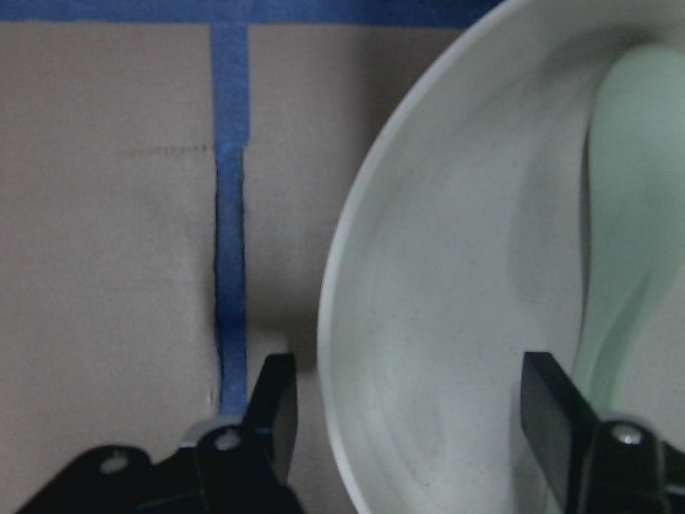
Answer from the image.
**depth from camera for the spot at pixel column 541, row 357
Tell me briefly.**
In camera coordinates, the spot at pixel column 541, row 357 has a depth of 5.7in.

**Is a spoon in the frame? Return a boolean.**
True

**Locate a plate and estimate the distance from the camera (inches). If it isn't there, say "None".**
column 457, row 320, 6.8in

